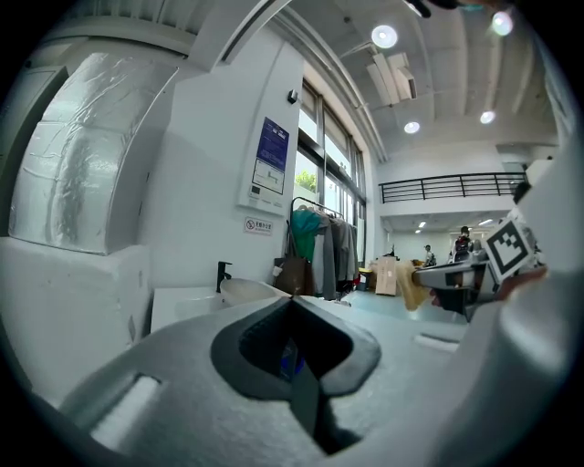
- How far is the spot at pixel 262,143 located from the spot at pixel 179,211?
(a) 41.6cm (b) 80.5cm
- (b)
- Depth reading at the spot at pixel 276,121?
(a) 111.2cm (b) 41.0cm (c) 67.5cm
- (a)
- Say which is more distant from the camera: the spot at pixel 346,209 or the spot at pixel 211,306.
(a) the spot at pixel 346,209 (b) the spot at pixel 211,306
- (a)
- The spot at pixel 179,211 or the spot at pixel 262,143: which one is nearer the camera?
(a) the spot at pixel 262,143 (b) the spot at pixel 179,211
- (b)
